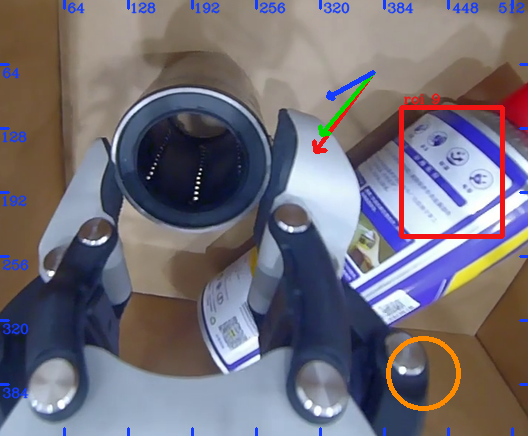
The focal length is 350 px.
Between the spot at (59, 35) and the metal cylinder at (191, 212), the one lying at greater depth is the spot at (59, 35).
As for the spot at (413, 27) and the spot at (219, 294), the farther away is the spot at (219, 294).
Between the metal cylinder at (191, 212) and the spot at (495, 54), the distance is 16 centimeters.
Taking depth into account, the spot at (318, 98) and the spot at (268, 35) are 4 centimeters apart.
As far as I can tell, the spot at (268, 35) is 15 centimeters from the camera.
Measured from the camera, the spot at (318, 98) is 17 centimeters away.
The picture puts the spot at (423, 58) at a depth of 17 centimeters.
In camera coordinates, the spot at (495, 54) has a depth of 17 centimeters.
